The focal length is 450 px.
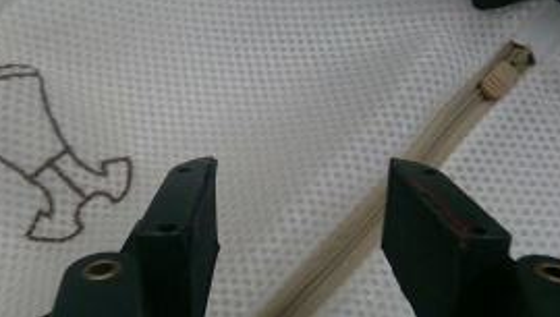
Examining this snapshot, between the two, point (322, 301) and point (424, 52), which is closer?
point (322, 301)

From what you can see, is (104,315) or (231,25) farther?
(231,25)

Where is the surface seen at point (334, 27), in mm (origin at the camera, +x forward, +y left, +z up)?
(213, -25, 61)

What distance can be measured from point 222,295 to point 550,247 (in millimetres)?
116

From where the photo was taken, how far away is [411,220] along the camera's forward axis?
0.089 m

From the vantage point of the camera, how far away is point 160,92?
0.684 feet

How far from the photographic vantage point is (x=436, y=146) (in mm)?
178

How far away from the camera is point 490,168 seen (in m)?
0.173

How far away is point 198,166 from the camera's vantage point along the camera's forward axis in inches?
4.00

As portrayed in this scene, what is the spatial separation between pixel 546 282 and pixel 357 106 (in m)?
0.130

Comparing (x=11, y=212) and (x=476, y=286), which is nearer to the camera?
(x=476, y=286)

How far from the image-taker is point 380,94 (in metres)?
0.191

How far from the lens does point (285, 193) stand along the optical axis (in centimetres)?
17.4

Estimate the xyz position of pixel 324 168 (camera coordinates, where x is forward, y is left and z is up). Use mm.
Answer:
(176, -17, -4)

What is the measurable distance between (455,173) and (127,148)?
0.132 m

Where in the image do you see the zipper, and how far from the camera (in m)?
[370, 220], 0.165 m

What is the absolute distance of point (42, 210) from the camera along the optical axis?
16.7 cm
